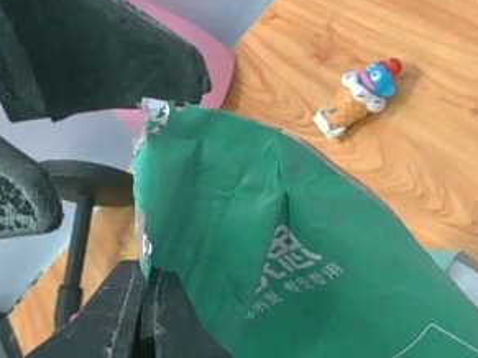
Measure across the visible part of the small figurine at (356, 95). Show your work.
True span ≈ 8.0 cm
Edge pixels: (315, 123), (401, 66)
Apparent span = √((401 − 315)² + (123 − 66)²) = 103 px
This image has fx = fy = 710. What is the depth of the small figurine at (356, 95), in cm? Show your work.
Distance = focal length × true span / apparent span = 710 × 8.0 / 103 = 55.1 cm
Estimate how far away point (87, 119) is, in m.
0.755
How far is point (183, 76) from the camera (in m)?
0.185
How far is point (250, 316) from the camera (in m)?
0.143
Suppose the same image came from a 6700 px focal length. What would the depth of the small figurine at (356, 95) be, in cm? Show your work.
Distance = focal length × true span / apparent span = 6700 × 8.0 / 103 = 520.4 cm
